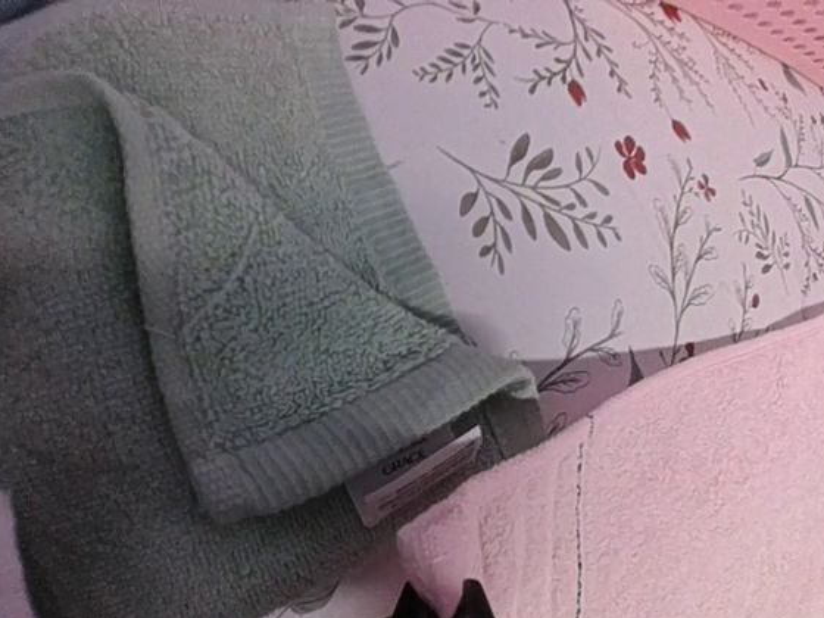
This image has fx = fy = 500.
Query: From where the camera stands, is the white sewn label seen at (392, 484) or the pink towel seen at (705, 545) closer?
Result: It looks like the white sewn label is nearer.
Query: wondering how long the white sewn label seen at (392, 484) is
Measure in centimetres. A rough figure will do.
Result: 3 cm end to end.
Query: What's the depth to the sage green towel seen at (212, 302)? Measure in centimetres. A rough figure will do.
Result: 8 cm, roughly.
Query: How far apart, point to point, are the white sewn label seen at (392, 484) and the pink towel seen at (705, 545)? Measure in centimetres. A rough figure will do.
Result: About 14 cm apart.
